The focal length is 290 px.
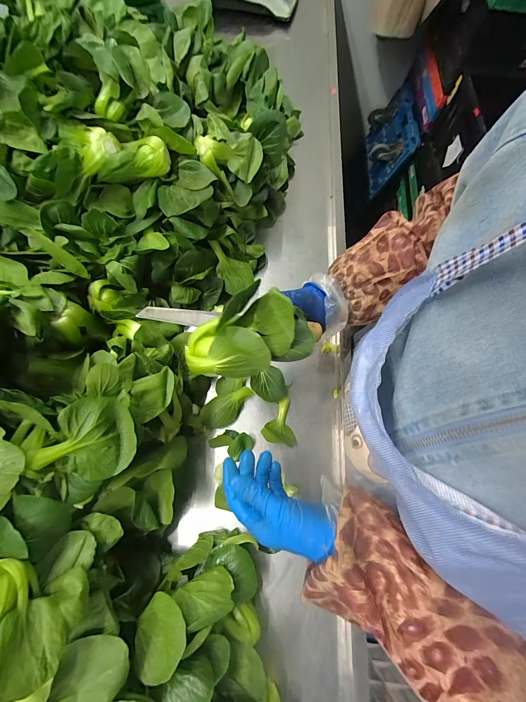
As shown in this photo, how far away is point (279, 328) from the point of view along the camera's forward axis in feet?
0.85

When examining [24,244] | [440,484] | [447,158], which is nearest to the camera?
[440,484]

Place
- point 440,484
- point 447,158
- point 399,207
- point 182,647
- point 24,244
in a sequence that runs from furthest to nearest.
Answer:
point 399,207, point 447,158, point 24,244, point 182,647, point 440,484

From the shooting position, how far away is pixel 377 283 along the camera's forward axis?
0.35m

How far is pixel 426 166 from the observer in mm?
1087

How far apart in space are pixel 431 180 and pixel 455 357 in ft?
3.95

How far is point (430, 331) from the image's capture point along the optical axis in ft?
0.67

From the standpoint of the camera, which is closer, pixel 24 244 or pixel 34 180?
pixel 34 180

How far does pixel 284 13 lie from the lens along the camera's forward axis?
80.2 cm

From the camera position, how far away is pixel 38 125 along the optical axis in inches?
14.64

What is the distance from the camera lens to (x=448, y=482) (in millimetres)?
177

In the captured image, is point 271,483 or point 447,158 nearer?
point 271,483

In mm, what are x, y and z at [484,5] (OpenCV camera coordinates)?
(605, -945, 806)

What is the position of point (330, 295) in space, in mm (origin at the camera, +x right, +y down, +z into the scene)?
(79, -65, 347)

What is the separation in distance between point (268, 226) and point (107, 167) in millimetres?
279

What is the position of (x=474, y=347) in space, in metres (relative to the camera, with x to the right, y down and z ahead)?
(0.130, -0.002, 0.181)

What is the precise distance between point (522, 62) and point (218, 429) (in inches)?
52.78

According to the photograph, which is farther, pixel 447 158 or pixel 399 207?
pixel 399 207

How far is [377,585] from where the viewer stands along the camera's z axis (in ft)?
0.76

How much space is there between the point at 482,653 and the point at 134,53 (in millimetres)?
703

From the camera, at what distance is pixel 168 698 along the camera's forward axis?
27.3cm

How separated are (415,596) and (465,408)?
0.509ft

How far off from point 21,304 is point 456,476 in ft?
1.31
